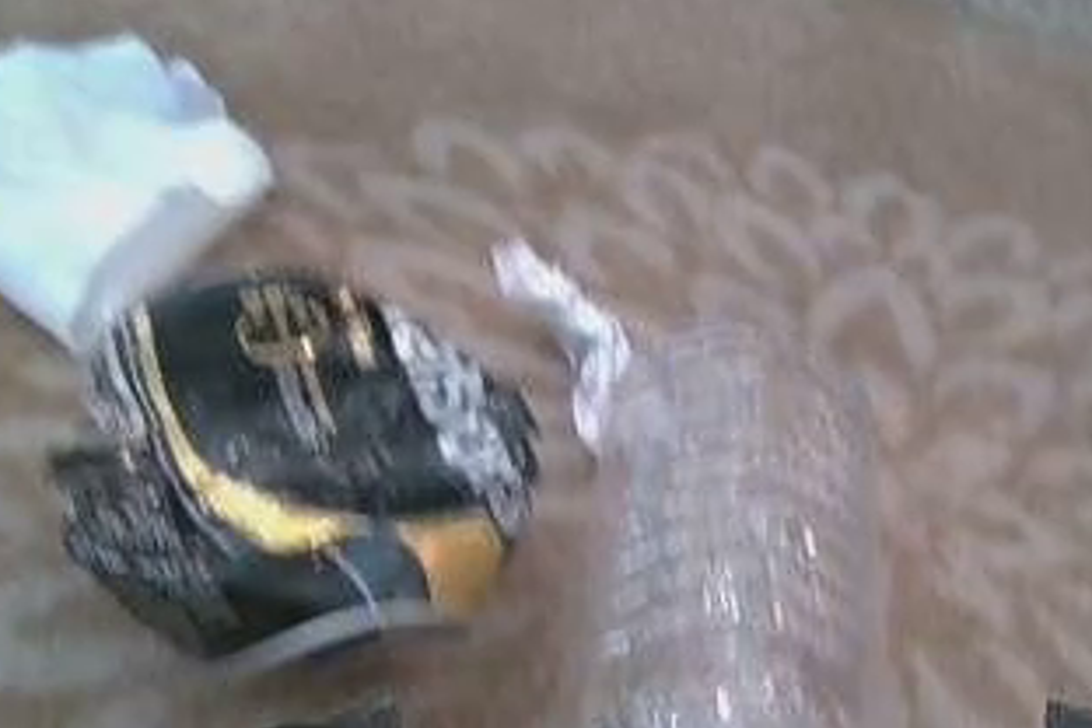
Edge to edge, the small dark wrapper spans 9.3 cm.
The camera sees the small dark wrapper at a depth of 26.8 cm.
